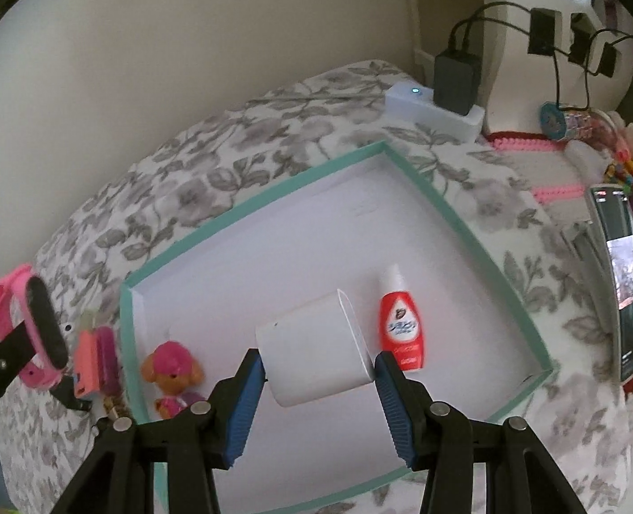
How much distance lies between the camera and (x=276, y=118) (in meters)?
0.338

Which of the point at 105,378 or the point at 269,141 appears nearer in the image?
the point at 105,378

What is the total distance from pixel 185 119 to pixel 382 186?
0.383 metres

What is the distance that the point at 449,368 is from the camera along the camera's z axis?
0.504 feet

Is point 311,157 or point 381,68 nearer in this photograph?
point 311,157

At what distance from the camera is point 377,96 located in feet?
1.046

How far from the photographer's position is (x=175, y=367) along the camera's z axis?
16.4 centimetres

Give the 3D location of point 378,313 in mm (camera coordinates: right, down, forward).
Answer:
(43, 39, 183)

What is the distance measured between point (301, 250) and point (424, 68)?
1.518 feet

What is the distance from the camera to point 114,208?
1.154 feet

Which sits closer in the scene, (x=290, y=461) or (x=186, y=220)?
(x=290, y=461)

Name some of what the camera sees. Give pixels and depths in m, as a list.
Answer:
- teal-rimmed tray [469, 232]: 0.170 m
- white box [312, 353]: 0.103 m

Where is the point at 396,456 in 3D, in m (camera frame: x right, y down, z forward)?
(0.051, 0.124, 0.134)

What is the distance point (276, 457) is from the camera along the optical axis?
14.9cm

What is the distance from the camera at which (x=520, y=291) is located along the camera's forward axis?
0.166m

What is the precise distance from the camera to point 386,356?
99 millimetres

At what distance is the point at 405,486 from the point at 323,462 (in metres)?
0.057

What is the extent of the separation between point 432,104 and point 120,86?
1.559 feet
